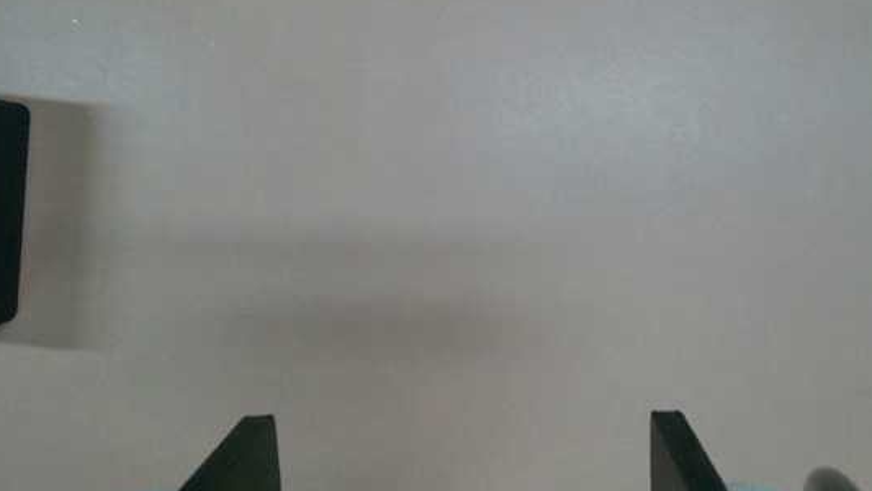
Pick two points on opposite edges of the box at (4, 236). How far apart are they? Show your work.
Actual size ≈ 22.5 cm
Edges: (4, 100), (4, 323)
Size in the image = 323 − 100 = 223 px
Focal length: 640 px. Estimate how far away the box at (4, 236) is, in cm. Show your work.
Depth = focal length × actual size / size in the image = 640 × 22.5 / 223 = 64.6 cm
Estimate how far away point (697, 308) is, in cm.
62.9
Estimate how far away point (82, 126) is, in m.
0.64
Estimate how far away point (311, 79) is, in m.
0.63
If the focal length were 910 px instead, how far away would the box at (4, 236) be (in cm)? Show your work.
Depth = focal length × actual size / size in the image = 910 × 22.5 / 223 = 91.8 cm
